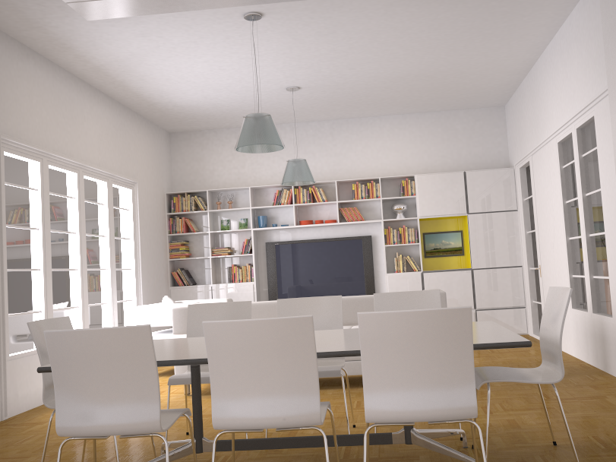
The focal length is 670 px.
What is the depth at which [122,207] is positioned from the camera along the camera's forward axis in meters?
9.00

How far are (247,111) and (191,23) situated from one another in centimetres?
349

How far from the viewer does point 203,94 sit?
28.9 feet

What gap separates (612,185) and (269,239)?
5931 mm

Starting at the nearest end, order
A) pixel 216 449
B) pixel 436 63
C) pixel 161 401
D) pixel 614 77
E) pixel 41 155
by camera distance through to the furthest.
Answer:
1. pixel 216 449
2. pixel 614 77
3. pixel 161 401
4. pixel 41 155
5. pixel 436 63

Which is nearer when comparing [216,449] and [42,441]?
[216,449]

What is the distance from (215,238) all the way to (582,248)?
5.79 meters

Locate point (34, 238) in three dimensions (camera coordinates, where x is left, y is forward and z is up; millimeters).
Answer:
(2689, 6750, -77)

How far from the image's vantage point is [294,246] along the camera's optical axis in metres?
10.5

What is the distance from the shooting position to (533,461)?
144 inches

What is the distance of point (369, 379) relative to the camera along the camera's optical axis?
2.86 meters

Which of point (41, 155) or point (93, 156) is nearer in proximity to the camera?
point (41, 155)

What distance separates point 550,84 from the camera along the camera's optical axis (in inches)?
296

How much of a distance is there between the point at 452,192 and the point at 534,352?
2974 mm

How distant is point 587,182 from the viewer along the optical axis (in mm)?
6538

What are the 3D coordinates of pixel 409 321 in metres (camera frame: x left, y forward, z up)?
(-0.42, 2.76, -0.37)

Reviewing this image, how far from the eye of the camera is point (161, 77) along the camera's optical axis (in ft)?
26.3

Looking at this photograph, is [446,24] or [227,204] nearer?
[446,24]

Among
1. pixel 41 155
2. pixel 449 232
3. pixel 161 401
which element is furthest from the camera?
pixel 449 232

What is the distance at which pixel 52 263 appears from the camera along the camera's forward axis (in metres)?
7.07

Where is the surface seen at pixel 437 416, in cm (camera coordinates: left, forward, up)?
(-54, 279, -77)

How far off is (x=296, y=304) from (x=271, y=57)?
3548mm

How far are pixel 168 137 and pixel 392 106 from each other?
3.64 metres
